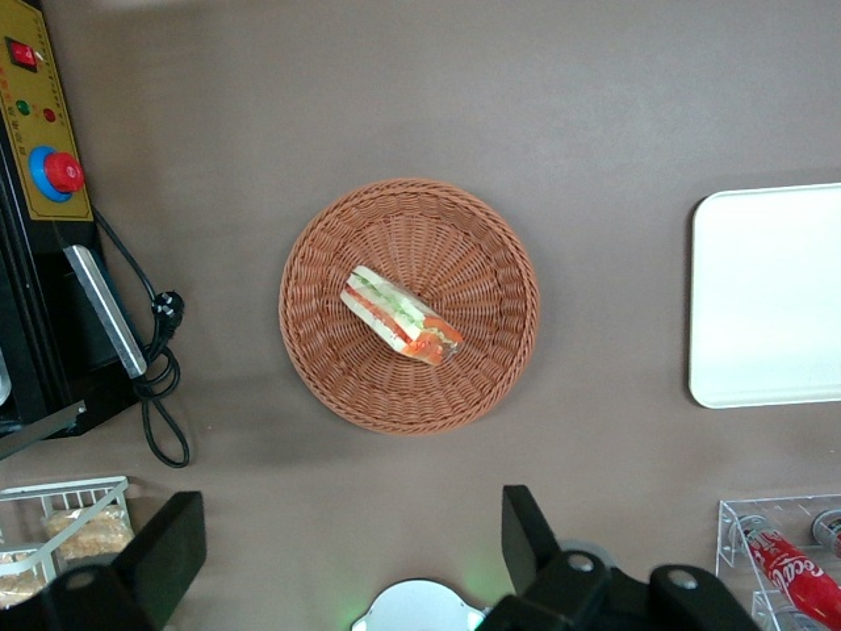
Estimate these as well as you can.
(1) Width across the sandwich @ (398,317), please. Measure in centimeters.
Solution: Probably around 5.3 centimeters.
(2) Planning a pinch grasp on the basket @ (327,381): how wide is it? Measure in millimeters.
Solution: Maybe 293 millimeters.
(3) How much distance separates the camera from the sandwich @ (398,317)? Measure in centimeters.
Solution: Estimated at 51.8 centimeters.
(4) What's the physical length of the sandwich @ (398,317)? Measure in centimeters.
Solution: About 14.9 centimeters, I think.
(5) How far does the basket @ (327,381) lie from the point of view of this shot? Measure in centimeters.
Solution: Around 60.4 centimeters.
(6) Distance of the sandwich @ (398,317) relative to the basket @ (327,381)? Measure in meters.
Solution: Roughly 0.144 meters in a straight line.
